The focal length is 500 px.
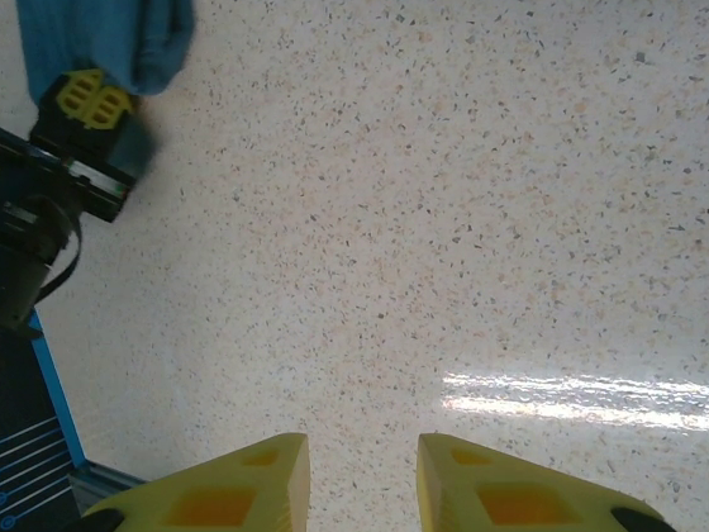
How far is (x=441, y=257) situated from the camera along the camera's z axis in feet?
0.868

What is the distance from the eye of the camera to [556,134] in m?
0.215

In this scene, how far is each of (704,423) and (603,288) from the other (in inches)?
2.75

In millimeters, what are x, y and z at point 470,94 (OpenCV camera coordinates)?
(54, -81, 233)

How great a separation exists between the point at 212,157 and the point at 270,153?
0.060 metres

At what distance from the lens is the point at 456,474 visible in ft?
0.234

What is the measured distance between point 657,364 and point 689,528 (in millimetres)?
80

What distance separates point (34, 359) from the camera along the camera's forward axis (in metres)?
0.725

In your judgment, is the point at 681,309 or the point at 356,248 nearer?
the point at 681,309

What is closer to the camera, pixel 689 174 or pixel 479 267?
pixel 689 174

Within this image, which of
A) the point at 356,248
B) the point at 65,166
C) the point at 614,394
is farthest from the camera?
the point at 65,166

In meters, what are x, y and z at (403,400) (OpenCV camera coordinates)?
(0.030, 0.083, 0.305)

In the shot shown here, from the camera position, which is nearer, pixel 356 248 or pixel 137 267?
pixel 356 248

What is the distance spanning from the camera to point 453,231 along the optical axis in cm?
25.6

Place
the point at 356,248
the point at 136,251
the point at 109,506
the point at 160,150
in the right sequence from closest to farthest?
the point at 109,506 < the point at 356,248 < the point at 160,150 < the point at 136,251

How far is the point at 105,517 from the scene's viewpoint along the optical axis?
2.41 inches

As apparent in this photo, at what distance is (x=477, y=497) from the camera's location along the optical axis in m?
0.067

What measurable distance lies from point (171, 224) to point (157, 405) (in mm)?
210

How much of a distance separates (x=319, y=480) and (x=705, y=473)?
0.254 meters

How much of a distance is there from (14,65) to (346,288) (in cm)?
45.4

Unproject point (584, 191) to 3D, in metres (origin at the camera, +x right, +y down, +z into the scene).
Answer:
(0.100, -0.032, 0.214)

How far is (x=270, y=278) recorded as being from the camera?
13.78 inches

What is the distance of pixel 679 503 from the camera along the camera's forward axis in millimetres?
221
